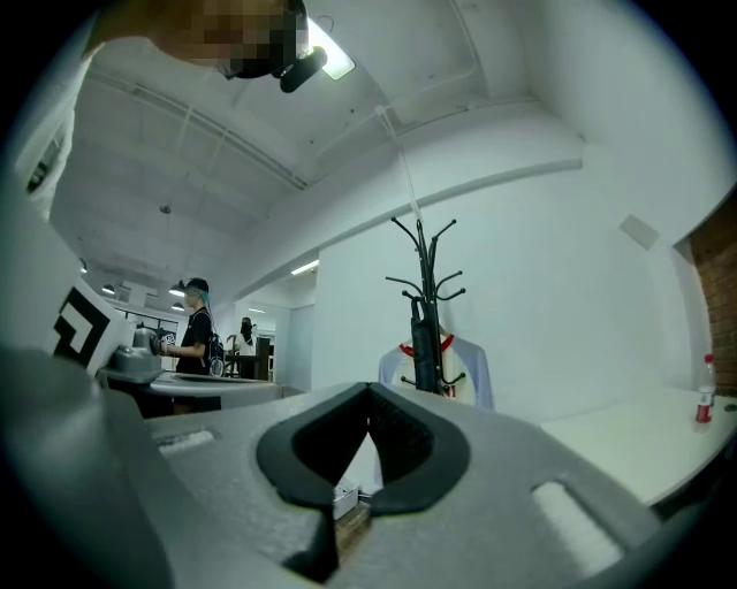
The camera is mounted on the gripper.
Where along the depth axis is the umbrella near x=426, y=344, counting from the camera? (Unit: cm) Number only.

58.5

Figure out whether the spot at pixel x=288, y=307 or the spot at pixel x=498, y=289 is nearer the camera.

spot at pixel x=498, y=289

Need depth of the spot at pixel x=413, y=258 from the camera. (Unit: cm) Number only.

114.3

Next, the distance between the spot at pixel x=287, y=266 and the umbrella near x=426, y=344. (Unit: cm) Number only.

216.3

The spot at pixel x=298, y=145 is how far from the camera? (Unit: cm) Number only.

187.8

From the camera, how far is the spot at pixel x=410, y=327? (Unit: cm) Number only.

102.1

